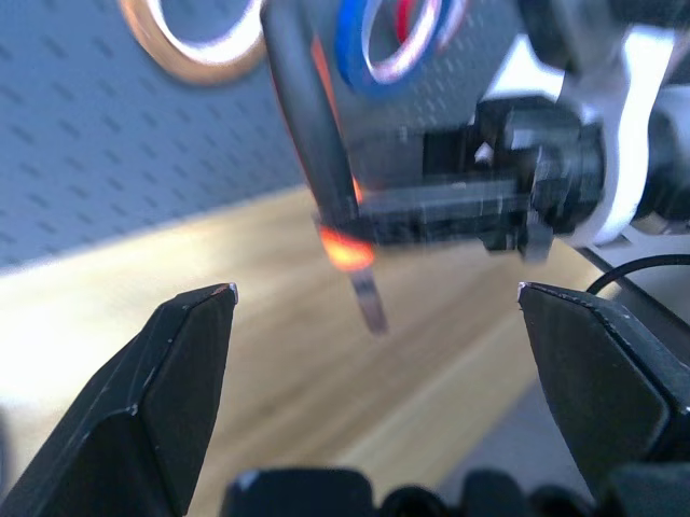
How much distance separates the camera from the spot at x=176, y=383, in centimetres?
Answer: approx. 7.0 cm
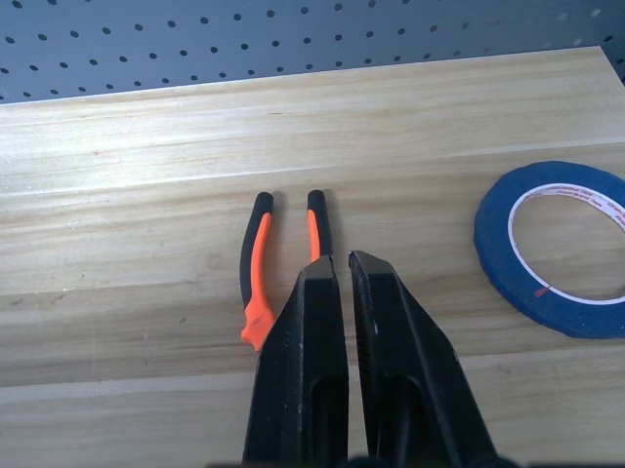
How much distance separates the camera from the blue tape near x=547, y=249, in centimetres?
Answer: approx. 23.9 cm
